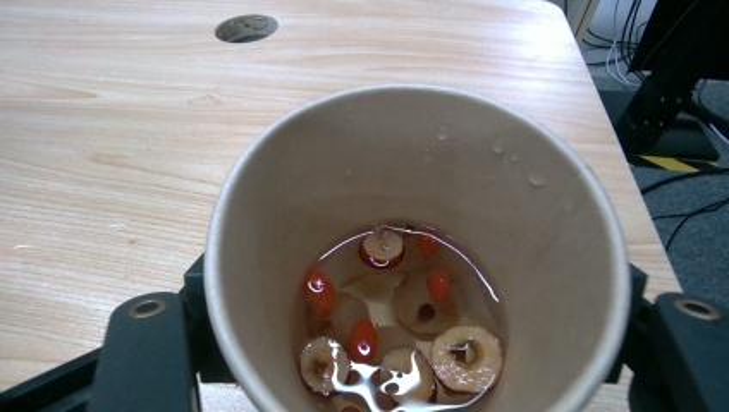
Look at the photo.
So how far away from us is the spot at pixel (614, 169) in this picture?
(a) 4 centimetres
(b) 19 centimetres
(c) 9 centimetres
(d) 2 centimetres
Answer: (b) 19 centimetres
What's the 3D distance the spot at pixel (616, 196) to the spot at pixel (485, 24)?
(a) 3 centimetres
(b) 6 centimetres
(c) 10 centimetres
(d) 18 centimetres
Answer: (d) 18 centimetres
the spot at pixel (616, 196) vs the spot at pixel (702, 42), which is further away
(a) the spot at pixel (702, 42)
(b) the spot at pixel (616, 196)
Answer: (a) the spot at pixel (702, 42)
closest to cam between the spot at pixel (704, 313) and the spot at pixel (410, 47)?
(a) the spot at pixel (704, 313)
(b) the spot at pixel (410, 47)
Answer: (a) the spot at pixel (704, 313)
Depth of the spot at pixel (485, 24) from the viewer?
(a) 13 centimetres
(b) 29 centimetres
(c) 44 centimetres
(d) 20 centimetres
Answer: (b) 29 centimetres
